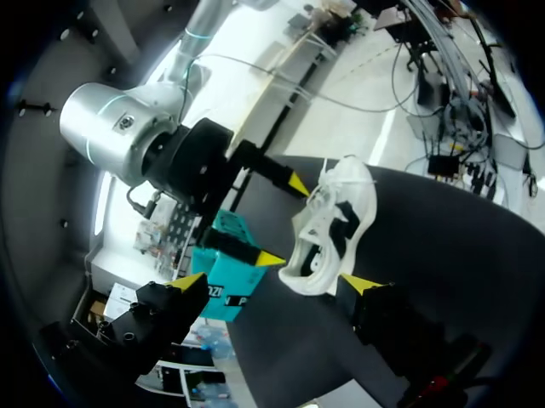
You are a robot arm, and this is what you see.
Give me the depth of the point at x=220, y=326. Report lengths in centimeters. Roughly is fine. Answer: 199
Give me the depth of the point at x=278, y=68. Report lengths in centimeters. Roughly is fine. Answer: 222
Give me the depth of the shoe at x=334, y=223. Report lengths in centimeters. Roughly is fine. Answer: 29
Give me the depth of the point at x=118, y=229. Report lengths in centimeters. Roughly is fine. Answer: 256
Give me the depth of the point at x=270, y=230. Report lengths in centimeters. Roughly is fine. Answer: 60
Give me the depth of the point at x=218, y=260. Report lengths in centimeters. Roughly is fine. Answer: 45
